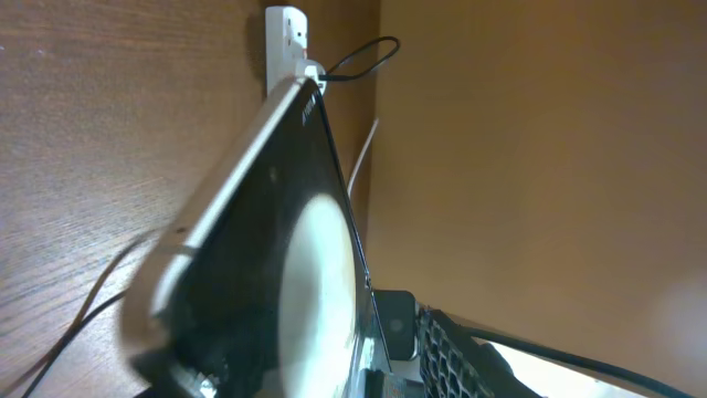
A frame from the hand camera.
(1) How far apart are the jaw tips and the white plug block at (x=285, y=20)? Reply in plain English.
Solution: The white plug block at (x=285, y=20) is located 15.9in from the end effector's fingertips.
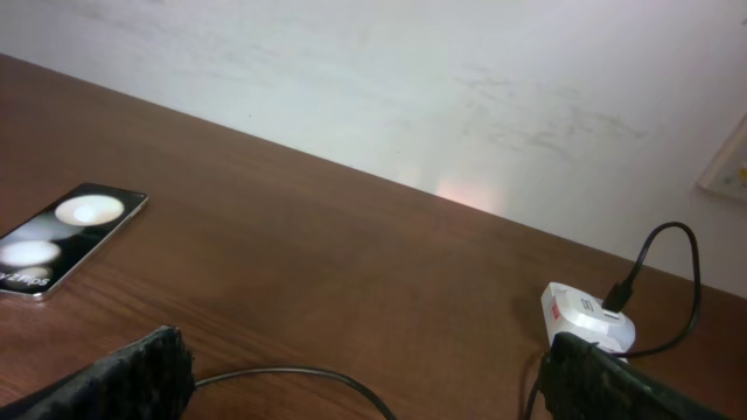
(2) How far apart are the jaw tips and the white plug block at (x=577, y=315)? Reply in plain English.
Solution: The white plug block at (x=577, y=315) is located 12.1in from the end effector's fingertips.
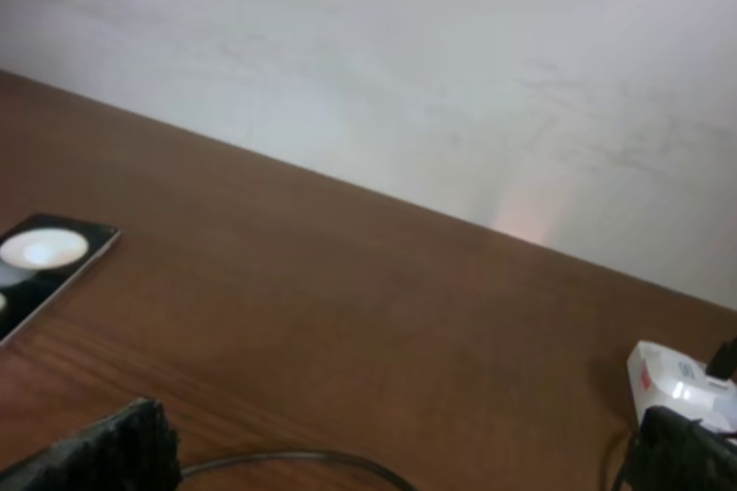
(3) How far apart are the jaw tips and the white plug block at (x=671, y=383)? Reply in plain English.
Solution: The white plug block at (x=671, y=383) is located 12.1in from the end effector's fingertips.
